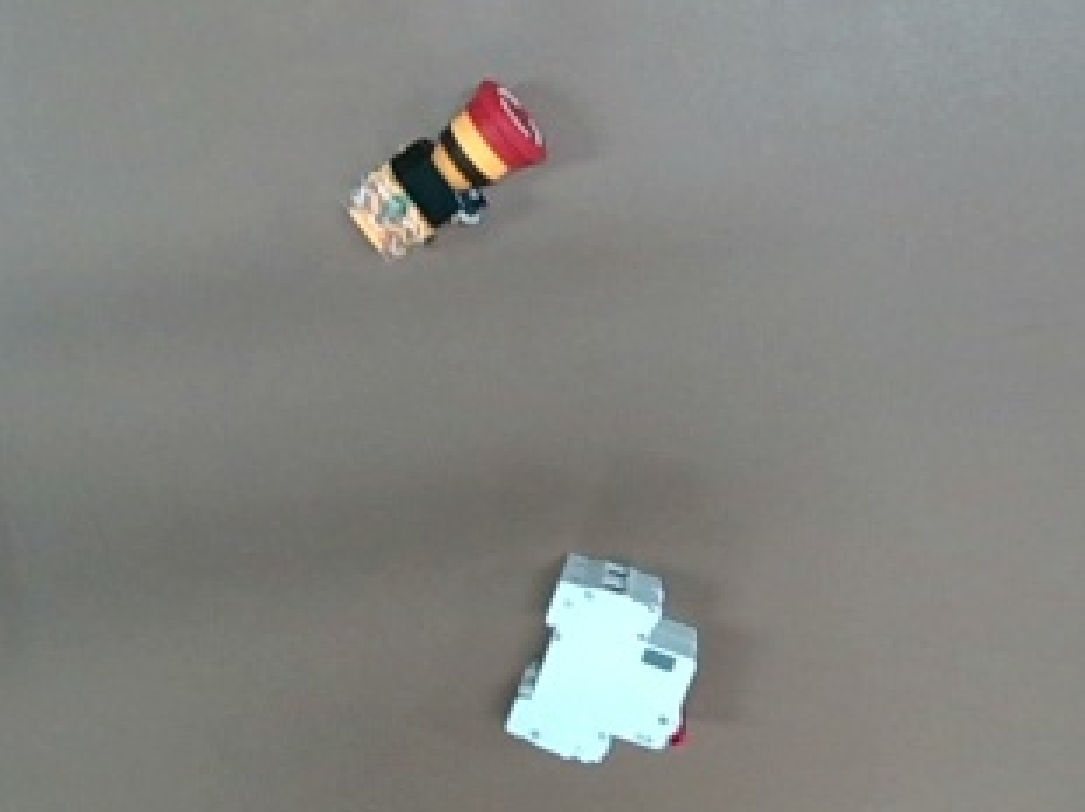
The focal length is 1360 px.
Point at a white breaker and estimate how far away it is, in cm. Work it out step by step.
Pixel: (596, 663)
Endpoints: (579, 760), (648, 577)
Size in the image = √((648 − 579)² + (760 − 577)²) = 196 px
Actual size ≈ 8.4 cm
Distance = focal length × actual size ÷ size in the image = 1360 × 8.4 ÷ 196 = 58.3 cm
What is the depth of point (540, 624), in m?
0.60
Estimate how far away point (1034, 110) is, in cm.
55.4
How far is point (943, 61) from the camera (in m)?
0.55
